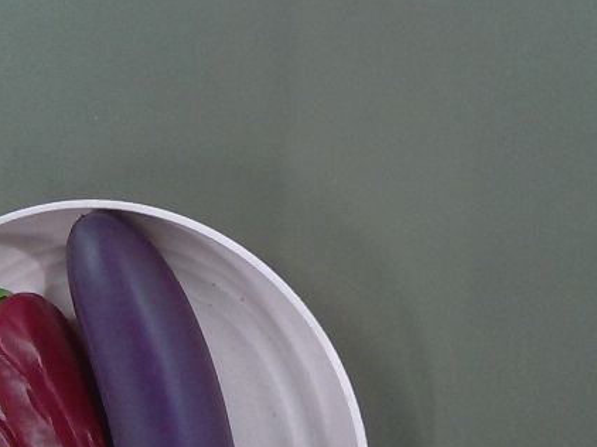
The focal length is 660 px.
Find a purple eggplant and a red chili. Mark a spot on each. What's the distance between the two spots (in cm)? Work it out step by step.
Purple eggplant: at (153, 369), depth ~ 21.5 cm
Red chili: at (16, 355), depth ~ 22.1 cm
Gap in the image plane ~ 4.7 cm
Depth gap = 22.1 - 21.5 = 0.6 cm
Total distance = sqrt(gap in the image plane**2 + depth gap**2) = sqrt(4.7**2 + 0.6**2) = 4.7 cm
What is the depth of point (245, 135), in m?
0.259
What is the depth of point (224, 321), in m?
0.250
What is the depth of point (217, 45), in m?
0.262
